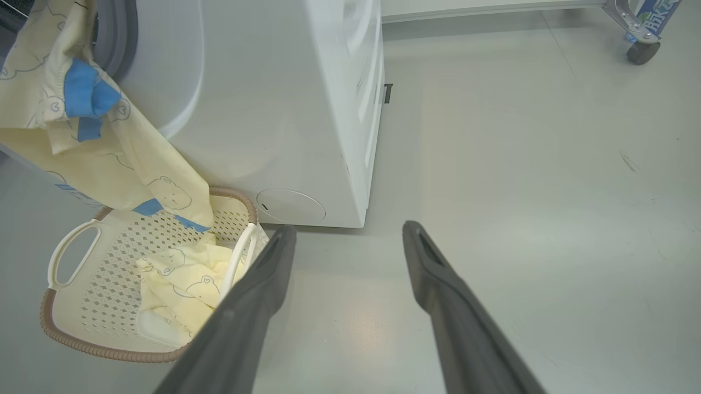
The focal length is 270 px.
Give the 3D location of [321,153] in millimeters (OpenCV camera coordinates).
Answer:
(-31, -46, 304)

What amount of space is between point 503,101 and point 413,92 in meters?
0.203

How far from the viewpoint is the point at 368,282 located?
42.5 cm

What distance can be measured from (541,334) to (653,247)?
0.226m

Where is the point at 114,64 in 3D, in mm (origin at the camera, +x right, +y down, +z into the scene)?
(-231, -129, 260)

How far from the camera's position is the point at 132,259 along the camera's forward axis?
447 mm

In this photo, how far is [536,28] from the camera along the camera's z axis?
0.738 m

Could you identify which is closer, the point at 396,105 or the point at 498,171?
the point at 498,171

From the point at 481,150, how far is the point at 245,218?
452 millimetres

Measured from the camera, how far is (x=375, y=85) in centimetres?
51.9

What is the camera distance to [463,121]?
1.916ft

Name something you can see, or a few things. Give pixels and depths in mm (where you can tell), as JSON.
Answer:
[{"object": "garment", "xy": [110, 148], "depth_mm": 305}, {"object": "small wheel", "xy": [641, 52], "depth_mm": 578}, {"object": "blue sign", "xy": [654, 14]}, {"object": "clothes", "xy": [180, 285], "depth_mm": 423}, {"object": "basket", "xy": [92, 307], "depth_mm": 385}, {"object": "washing machine", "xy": [274, 110], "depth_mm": 259}]

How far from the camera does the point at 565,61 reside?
0.641 meters

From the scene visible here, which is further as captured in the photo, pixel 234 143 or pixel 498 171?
pixel 498 171

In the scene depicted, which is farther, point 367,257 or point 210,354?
point 367,257

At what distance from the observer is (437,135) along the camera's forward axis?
574mm

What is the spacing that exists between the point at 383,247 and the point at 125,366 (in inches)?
17.77

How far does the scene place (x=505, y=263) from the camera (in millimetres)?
407
